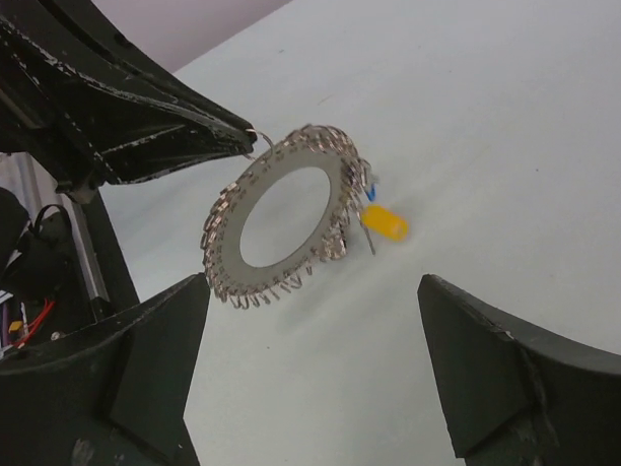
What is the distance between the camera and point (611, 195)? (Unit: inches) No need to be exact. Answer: 14
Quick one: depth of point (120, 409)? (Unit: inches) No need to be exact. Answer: 3
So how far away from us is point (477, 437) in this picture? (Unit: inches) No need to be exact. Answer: 4
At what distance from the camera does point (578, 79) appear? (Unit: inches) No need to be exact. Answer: 17
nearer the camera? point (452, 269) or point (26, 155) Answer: point (452, 269)
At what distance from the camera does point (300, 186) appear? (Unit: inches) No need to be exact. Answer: 18
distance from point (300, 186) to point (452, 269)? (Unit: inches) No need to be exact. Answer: 7
